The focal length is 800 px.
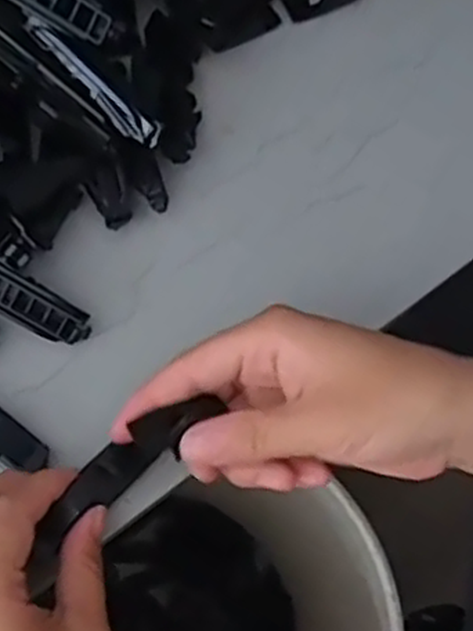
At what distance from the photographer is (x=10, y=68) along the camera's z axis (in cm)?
35.2

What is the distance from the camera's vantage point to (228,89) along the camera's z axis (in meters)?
0.42

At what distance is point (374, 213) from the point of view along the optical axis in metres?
0.41

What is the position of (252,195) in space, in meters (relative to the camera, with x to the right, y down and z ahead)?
(0.006, -0.056, 0.399)

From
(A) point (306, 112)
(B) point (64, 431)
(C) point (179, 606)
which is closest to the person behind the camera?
(B) point (64, 431)

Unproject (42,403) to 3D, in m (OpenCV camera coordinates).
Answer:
(-0.087, 0.039, 0.348)

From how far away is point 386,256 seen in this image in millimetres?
404

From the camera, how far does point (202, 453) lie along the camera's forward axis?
305 millimetres

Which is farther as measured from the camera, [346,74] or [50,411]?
[346,74]

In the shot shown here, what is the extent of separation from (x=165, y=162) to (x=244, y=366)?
0.13m

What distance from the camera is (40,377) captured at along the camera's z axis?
35.2cm

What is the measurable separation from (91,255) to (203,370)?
0.318 feet

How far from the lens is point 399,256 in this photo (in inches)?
15.94

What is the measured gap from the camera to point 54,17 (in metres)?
0.36

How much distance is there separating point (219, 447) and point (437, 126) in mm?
218

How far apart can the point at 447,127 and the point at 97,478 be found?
0.25 meters

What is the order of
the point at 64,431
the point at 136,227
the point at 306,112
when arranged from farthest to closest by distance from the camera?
the point at 306,112 → the point at 136,227 → the point at 64,431

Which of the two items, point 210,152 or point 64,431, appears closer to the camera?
point 64,431

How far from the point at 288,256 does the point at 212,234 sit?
0.126 ft

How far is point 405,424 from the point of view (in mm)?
295

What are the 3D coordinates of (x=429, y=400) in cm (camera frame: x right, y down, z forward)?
(6.8, 3.1, 29.6)

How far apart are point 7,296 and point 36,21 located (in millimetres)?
120

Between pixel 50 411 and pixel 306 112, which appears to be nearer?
pixel 50 411
